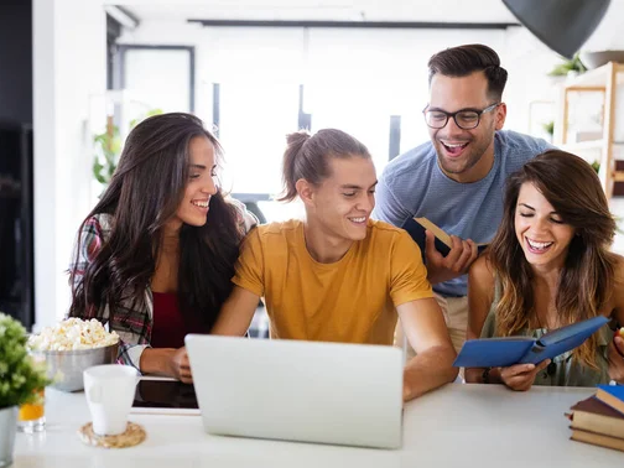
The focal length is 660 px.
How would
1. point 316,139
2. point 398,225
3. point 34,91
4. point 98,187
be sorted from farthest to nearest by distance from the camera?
point 98,187 > point 34,91 > point 398,225 > point 316,139

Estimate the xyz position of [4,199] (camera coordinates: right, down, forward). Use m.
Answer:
(-2.06, -0.23, 4.38)

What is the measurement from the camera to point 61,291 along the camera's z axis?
4689 millimetres

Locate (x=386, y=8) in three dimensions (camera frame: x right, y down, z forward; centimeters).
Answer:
(71, -215, 625)

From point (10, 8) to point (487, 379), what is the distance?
421 centimetres

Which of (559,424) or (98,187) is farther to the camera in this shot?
(98,187)

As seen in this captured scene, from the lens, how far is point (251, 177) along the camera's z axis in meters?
7.20

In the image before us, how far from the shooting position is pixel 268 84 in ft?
22.8

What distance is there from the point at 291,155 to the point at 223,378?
3.19ft

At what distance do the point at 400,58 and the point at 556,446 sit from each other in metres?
6.22

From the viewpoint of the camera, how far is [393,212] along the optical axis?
225cm

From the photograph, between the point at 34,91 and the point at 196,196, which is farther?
the point at 34,91

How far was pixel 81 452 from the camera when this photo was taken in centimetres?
102

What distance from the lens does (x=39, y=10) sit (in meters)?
4.36

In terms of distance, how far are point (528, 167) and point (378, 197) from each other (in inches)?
28.3

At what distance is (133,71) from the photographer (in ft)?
22.8

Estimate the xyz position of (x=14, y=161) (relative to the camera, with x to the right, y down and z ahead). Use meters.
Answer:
(-1.99, -0.48, 4.38)

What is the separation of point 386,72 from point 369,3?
1.60 metres

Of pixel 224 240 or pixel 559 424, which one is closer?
pixel 559 424

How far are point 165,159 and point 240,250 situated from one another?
1.05 ft

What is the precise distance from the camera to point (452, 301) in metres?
2.27

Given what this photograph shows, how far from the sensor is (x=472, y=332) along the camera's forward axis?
5.82 feet

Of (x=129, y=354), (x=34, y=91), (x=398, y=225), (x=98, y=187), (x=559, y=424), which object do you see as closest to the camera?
(x=559, y=424)
